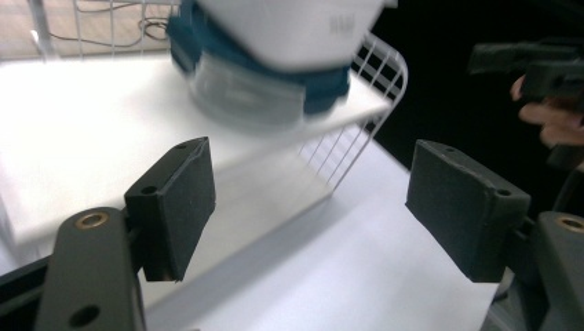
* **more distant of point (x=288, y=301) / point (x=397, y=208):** point (x=397, y=208)
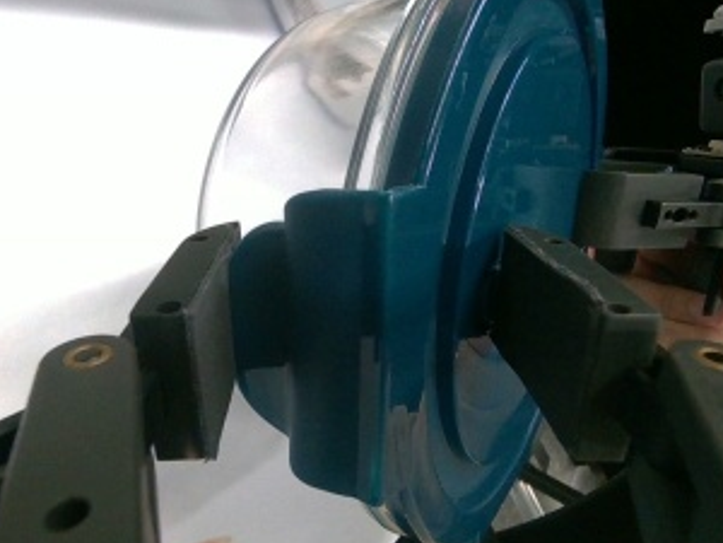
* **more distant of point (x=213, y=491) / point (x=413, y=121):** point (x=213, y=491)
